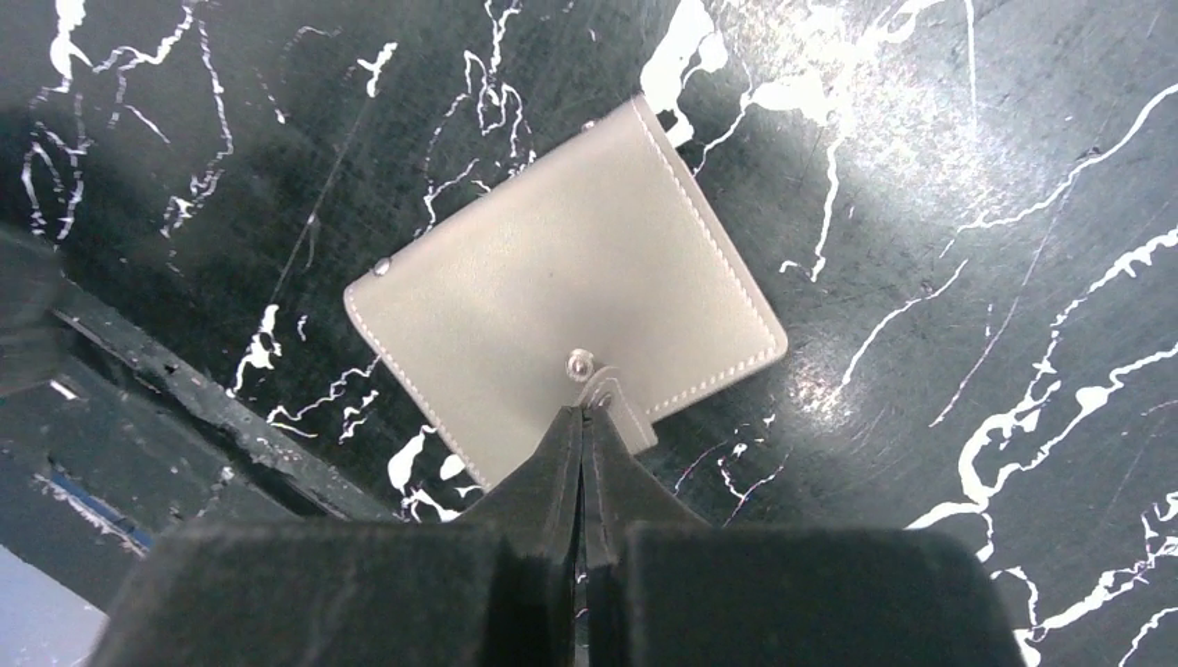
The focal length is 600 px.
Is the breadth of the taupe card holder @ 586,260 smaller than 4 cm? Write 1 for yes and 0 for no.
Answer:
0
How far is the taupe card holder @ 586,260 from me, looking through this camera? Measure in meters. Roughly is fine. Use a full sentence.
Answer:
The taupe card holder @ 586,260 lies at roughly 0.16 m from the camera.
